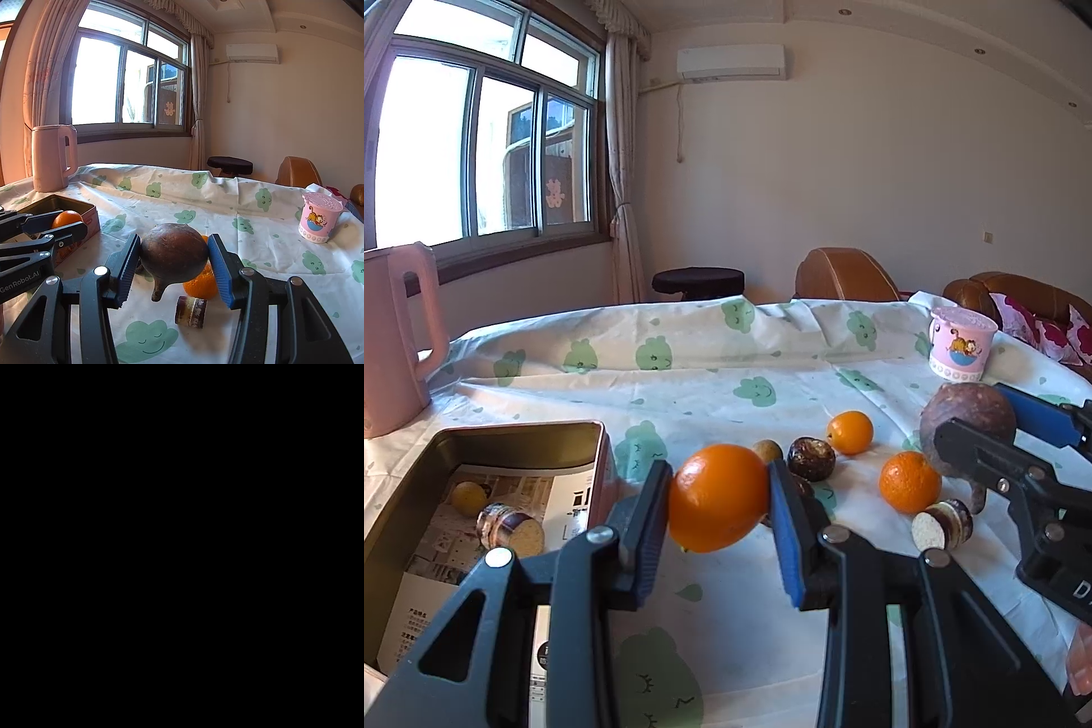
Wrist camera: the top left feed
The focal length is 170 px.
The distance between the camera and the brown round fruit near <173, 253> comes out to 0.1 m.
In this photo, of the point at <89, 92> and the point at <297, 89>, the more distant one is the point at <297, 89>.
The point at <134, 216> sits 0.3 m from the camera.
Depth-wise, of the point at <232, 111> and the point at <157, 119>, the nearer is the point at <157, 119>.
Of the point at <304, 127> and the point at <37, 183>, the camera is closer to the point at <37, 183>.
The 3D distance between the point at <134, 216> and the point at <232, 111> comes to 2.5 m.
